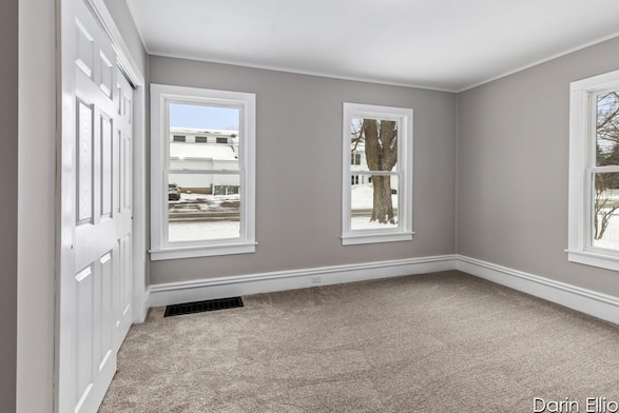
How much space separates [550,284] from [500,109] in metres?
2.07

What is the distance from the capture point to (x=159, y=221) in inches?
130

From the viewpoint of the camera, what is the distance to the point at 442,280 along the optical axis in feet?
13.7

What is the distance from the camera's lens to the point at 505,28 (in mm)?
2770

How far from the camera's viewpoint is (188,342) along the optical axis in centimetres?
255

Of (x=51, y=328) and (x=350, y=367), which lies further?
(x=350, y=367)

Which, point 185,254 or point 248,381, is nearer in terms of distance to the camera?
point 248,381

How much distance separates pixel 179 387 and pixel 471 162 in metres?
4.16

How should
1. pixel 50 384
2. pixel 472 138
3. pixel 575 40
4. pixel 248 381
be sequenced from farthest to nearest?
pixel 472 138 > pixel 575 40 > pixel 248 381 > pixel 50 384

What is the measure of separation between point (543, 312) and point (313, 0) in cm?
341

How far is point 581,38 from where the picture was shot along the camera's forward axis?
2.95 metres

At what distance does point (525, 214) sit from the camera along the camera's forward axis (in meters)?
3.72

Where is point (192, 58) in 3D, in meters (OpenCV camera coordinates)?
(-1.20, -1.52, 3.34)

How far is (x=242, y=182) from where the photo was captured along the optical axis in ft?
11.9

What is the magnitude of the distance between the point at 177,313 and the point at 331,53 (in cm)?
295

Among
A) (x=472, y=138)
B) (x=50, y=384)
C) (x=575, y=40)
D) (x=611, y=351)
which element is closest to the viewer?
(x=50, y=384)

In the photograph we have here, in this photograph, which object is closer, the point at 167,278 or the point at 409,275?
the point at 167,278

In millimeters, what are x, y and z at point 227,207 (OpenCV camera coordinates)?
(-918, 4, 3658)

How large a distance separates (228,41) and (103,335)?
2.56m

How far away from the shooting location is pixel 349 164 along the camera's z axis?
4.06 m

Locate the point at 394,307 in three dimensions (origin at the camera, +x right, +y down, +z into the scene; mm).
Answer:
(852, 1004, 3305)

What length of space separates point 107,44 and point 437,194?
4.06 meters

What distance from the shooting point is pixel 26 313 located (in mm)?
970
